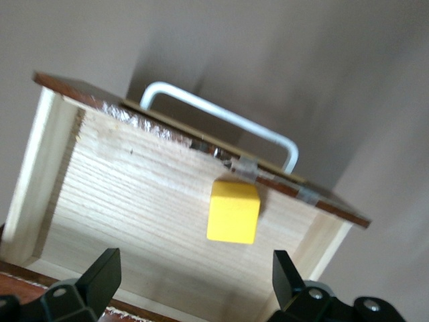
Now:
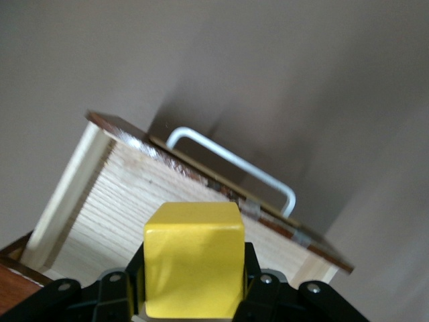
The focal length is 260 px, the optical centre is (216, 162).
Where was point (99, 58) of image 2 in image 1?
[55, 16]
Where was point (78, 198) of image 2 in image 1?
[54, 179]
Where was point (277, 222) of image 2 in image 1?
[279, 180]
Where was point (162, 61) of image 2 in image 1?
[129, 12]
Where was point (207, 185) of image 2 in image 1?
[191, 146]
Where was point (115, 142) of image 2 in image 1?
[84, 111]
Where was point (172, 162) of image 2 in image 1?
[147, 123]
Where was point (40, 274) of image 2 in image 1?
[23, 269]
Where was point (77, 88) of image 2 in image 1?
[37, 57]
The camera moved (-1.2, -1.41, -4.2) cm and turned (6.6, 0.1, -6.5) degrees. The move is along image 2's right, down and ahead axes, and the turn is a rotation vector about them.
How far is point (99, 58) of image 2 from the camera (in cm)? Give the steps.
Match in image 1: (55, 16)
Lens distortion: small
Without the rotation = (55, 16) rotated by (-6.6, -0.1, 6.5) degrees = (79, 37)
Parallax in y = 37 − 58 = -21 px
Pixels from centre = 37 − 162 = -125 px
Depth = (focal length × move down − pixels from centre × move ahead) / parallax = (260 × (-1.41) − (-125) × (-4.2)) / (-21) = (-366.6 − 525) / (-21) = -891.6 / (-21) = 42.5 cm
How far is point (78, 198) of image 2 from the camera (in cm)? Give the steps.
Match in image 1: (54, 179)
Lens distortion: small
Without the rotation = (54, 179) rotated by (-6.6, -0.1, 6.5) degrees = (49, 191)
Parallax in x = 49 − 78 = -29 px
Pixels from centre = 49 − 216 = -167 px
Depth = (focal length × move right − pixels from centre × move ahead) / parallax = (260 × (-1.2) − (-167) × (-4.2)) / (-29) = (-312 − 701.4) / (-29) = -1013.4 / (-29) = 34.9 cm
